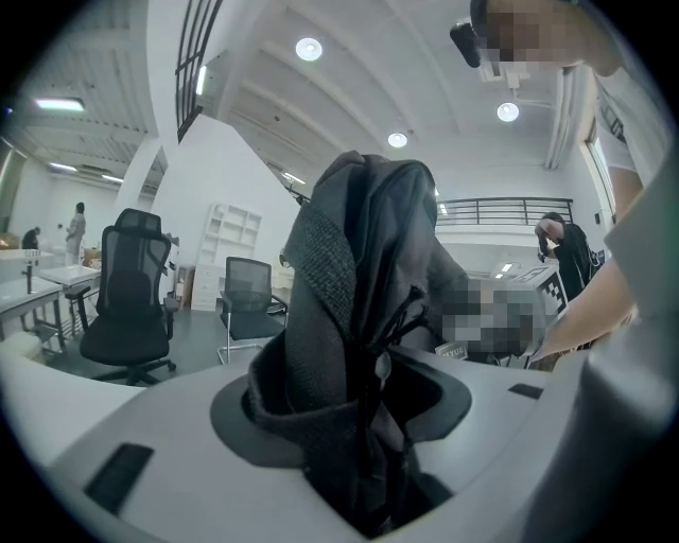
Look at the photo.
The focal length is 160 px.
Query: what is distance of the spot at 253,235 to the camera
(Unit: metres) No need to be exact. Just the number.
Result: 2.84
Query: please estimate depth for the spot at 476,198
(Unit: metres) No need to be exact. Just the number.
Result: 3.20
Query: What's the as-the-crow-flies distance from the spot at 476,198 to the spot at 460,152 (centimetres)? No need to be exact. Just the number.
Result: 198
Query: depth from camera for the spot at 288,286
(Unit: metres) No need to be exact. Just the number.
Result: 3.27
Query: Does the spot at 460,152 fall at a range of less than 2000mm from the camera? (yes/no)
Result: No.
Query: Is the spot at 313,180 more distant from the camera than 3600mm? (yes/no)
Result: Yes.
